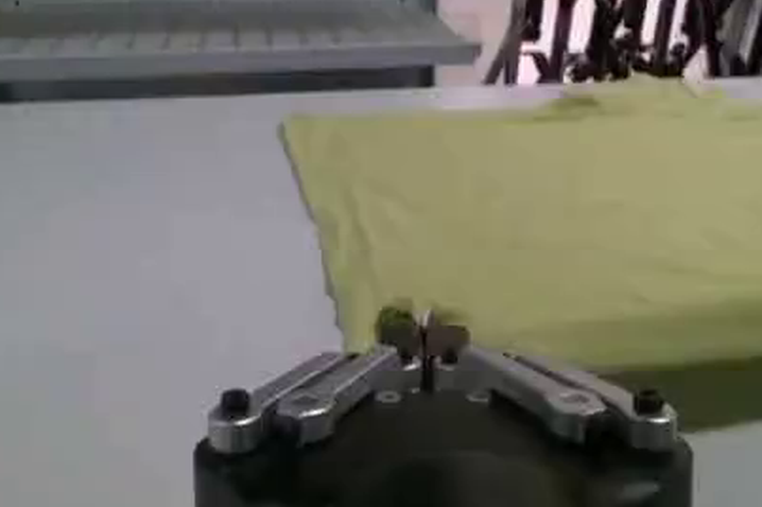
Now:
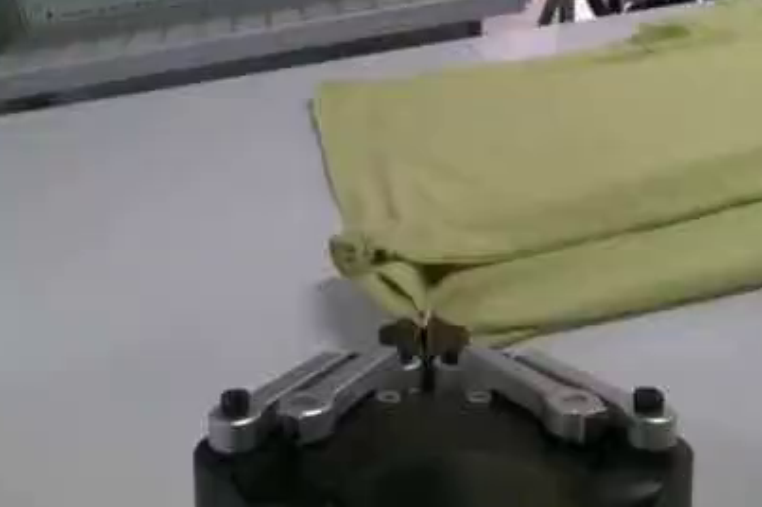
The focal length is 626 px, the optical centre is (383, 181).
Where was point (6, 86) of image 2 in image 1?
out of view
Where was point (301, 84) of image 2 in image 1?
[272, 109]
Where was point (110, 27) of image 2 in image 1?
[78, 25]
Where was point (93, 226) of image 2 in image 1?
[79, 215]
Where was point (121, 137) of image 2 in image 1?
[102, 138]
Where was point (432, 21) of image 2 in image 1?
[390, 62]
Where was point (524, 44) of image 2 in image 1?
[471, 97]
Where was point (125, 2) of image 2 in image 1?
[95, 2]
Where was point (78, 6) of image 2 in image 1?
out of view
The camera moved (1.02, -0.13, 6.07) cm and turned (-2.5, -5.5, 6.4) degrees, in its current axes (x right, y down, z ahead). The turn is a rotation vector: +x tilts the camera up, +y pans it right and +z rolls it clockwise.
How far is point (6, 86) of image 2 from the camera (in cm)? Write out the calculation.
Match in image 1: out of view, so can't triangulate
Estimated depth: about 91.7 cm
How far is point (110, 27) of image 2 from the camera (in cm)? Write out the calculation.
Match in image 1: (78, 25)
Lens distortion: small
Without the rotation = (78, 25) rotated by (2.5, 5.5, -6.4) degrees = (130, 34)
Disparity in x = 130 - 110 = 20 px
Pixels from centre = 130 - 383 = -253 px
Depth = (focal length * move right - pixels from centre * move ahead) / disparity = (626 * 1.02 - (-253) * 6.07) / 20 = (638.52 - (-1535.71)) / 20 = 2174.23 / 20 = 108.7 cm
